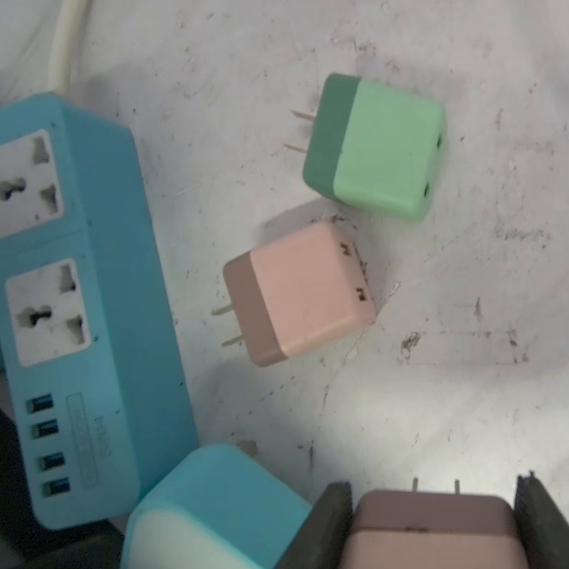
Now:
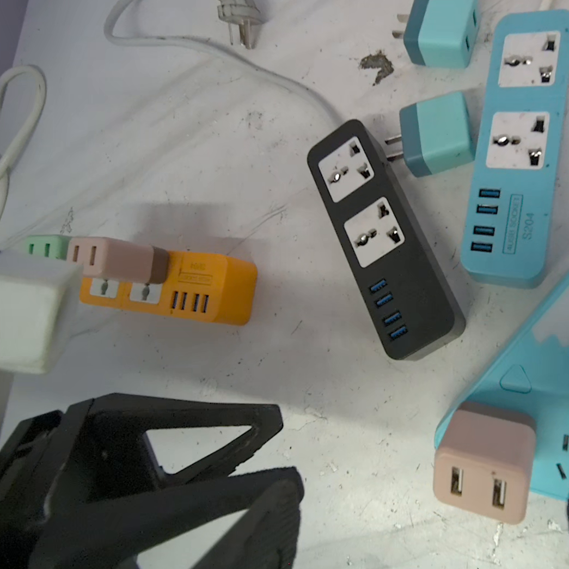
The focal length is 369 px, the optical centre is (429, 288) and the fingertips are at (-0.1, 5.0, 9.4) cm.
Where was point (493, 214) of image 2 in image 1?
[54, 432]
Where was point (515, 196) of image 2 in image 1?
[72, 398]
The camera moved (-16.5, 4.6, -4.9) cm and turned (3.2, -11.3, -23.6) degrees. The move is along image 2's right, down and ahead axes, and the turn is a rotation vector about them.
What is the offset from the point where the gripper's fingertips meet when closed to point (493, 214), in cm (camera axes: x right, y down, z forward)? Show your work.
In image 1: (54, 432)
Lens distortion: small
Corrected for the turn = (54, 432) rotated by (-3.2, 11.3, 23.6) degrees = (150, 304)
Parallax in x = 150 - 493 = -343 px
Pixels from centre = 150 - 429 = -279 px
Depth = (focal length · move right - pixels from centre · move ahead) / parallax = (369 · (-16.5) - (-279) · (-4.9)) / (-343) = (-6088.5 - 1367.1) / (-343) = -7455.6 / (-343) = 21.7 cm
Right of the camera ≈ 3.7 cm
Down from the camera ≈ -4.1 cm
From the fingertips = (right, down, depth) - fingertips = (3.7, -4.1, 21.7) - (-0.1, 5.0, 9.4) = (3.8, -9.1, 12.3) cm
Between the fingers? no
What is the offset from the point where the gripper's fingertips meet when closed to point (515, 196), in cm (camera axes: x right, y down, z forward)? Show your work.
In image 1: (72, 398)
Lens distortion: small
Corrected for the turn = (72, 398) rotated by (-3.2, 11.3, 23.6) degrees = (174, 284)
Parallax in x = 174 - 515 = -341 px
Pixels from centre = 174 - 429 = -255 px
Depth = (focal length · move right - pixels from centre · move ahead) / parallax = (369 · (-16.5) - (-255) · (-4.9)) / (-341) = (-6088.5 - 1249.5) / (-341) = -7338 / (-341) = 21.5 cm
Right of the camera ≈ 5.0 cm
Down from the camera ≈ -5.0 cm
From the fingertips = (right, down, depth) - fingertips = (5.0, -5.0, 21.5) - (-0.1, 5.0, 9.4) = (5.1, -10.0, 12.1) cm
Between the fingers? no
